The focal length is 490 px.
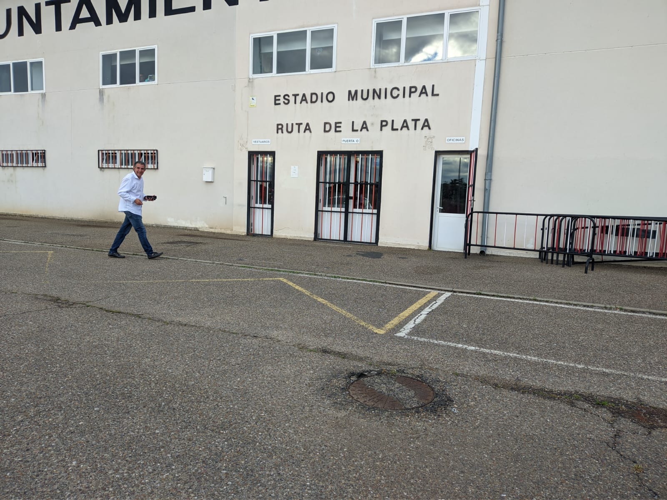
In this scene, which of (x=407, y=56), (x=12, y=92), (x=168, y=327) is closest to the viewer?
(x=168, y=327)

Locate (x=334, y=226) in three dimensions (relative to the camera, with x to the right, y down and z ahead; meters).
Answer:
(0.04, -0.66, 13.47)

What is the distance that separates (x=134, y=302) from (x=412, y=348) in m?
3.70

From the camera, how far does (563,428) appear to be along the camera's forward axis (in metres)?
3.35

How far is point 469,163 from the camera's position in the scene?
11.7 meters

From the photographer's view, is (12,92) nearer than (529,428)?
No

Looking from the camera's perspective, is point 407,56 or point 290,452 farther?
point 407,56

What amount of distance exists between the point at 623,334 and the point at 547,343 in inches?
43.2

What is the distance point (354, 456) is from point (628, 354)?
3.40 metres

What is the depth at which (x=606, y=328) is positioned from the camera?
5762 millimetres

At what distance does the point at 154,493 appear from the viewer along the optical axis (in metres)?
2.57

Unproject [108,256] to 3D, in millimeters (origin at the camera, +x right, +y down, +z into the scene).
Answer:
(-4532, 122, 9867)

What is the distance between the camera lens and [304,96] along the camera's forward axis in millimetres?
13445

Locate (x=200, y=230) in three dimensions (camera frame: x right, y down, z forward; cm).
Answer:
(-416, -62, 1534)

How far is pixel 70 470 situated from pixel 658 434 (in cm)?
371

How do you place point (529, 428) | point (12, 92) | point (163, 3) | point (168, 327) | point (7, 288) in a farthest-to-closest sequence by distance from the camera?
point (12, 92), point (163, 3), point (7, 288), point (168, 327), point (529, 428)

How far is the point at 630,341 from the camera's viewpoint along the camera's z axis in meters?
5.31

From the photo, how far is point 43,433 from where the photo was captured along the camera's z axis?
3.09 metres

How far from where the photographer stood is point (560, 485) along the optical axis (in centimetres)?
273

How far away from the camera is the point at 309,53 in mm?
13375

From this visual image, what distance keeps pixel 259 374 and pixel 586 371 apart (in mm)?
2901

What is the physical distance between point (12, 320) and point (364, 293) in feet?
14.5
